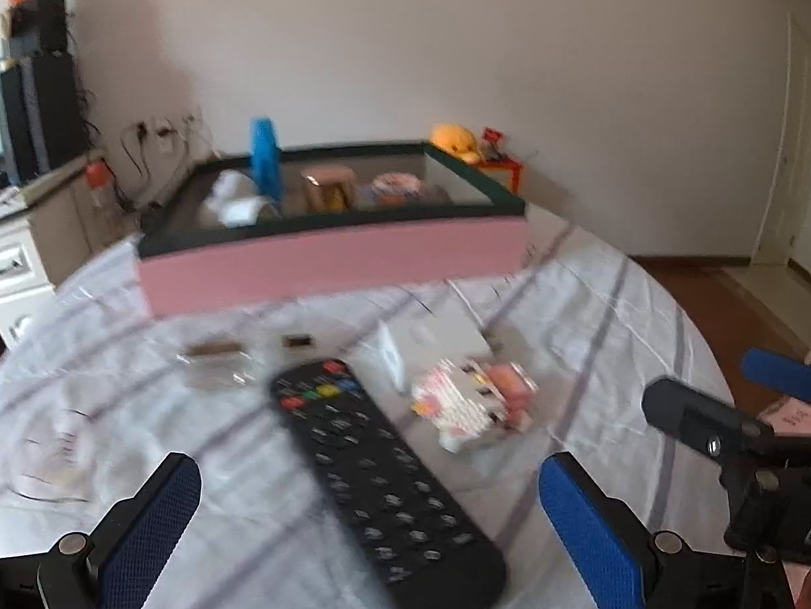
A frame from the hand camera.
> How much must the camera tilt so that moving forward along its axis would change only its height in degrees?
57°
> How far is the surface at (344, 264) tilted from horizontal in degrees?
89°
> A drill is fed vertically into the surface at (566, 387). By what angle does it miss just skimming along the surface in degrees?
90°
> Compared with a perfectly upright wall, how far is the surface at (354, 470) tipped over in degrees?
83°
